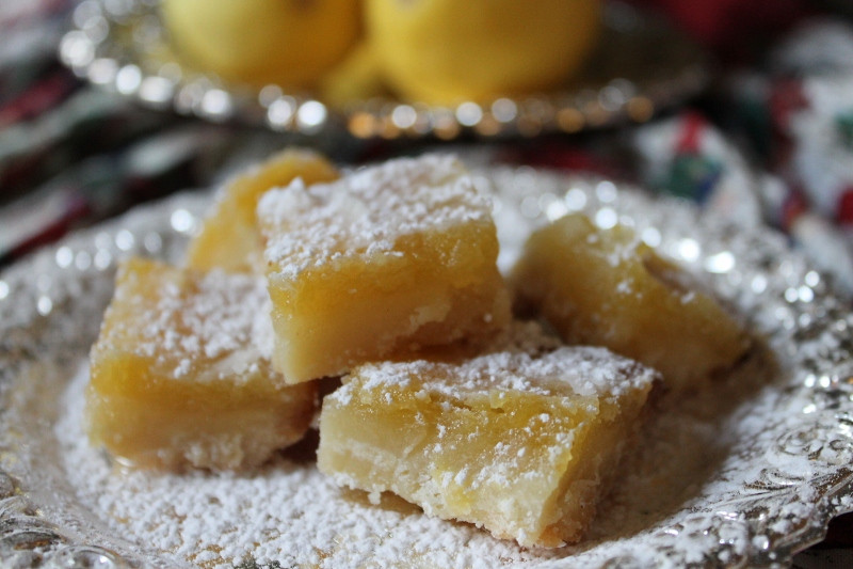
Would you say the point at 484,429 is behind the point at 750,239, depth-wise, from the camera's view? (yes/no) no
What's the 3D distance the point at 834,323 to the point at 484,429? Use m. 0.083
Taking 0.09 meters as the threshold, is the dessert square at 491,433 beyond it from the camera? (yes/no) yes
